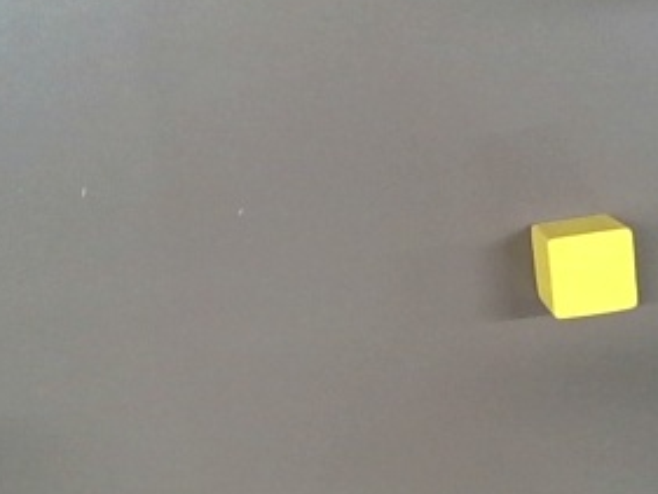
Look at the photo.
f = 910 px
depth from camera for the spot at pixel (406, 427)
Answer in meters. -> The camera is 0.599m from the spot at pixel (406, 427).
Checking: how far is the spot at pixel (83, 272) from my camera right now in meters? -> 0.580m, roughly.
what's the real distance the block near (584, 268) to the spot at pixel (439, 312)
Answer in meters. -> roughly 0.100m
